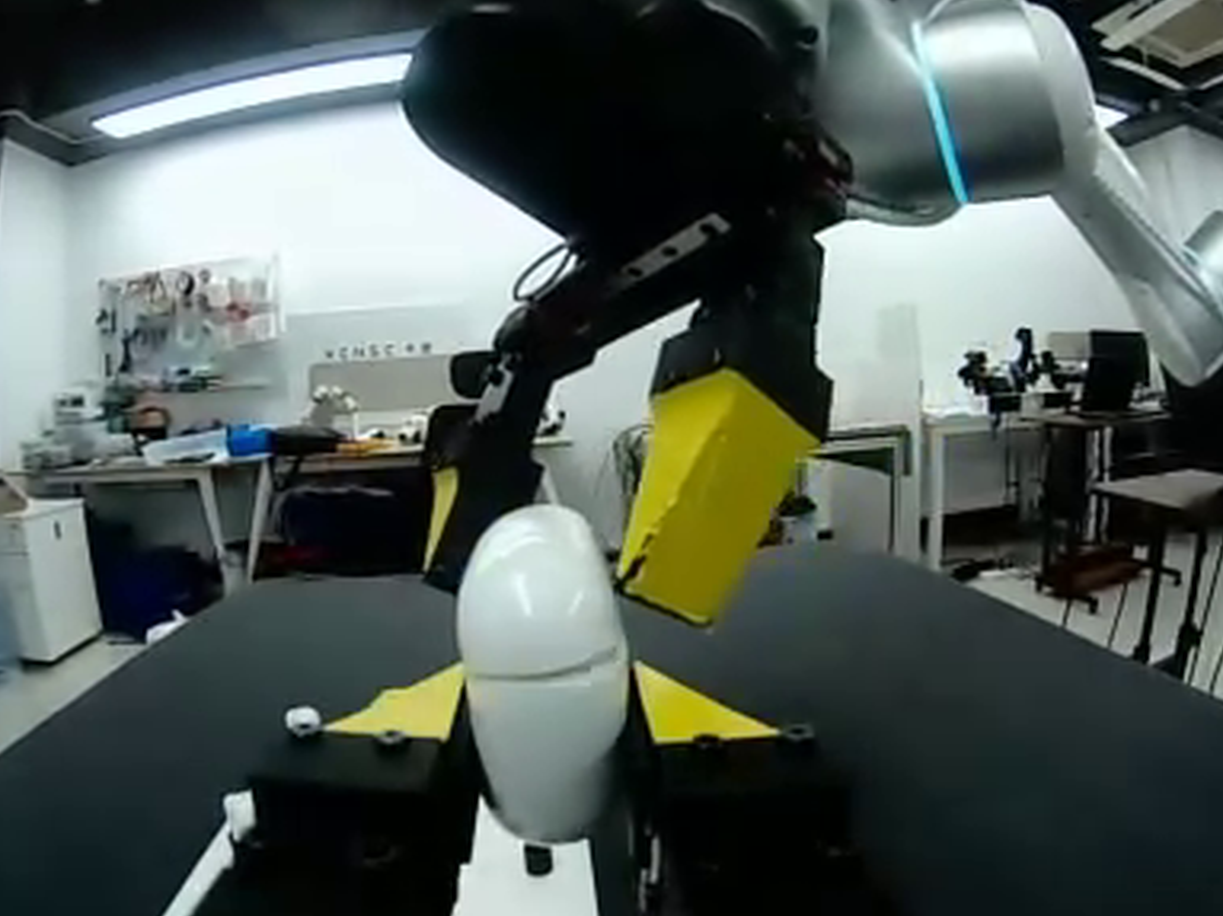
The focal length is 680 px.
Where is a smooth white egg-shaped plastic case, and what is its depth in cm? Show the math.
Location: (547, 633)
Opposite edges: (463, 687), (631, 662)
Size in pixels = sqrt((631 - 463)^2 + (687 - 662)^2) = 170 px
Physical size ≈ 2.6 cm
Distance = focal length * physical size / size in pixels = 680 * 2.6 / 170 = 10.4 cm
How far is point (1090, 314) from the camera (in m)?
3.126
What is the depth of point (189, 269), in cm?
307.2
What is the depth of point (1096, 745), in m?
0.228
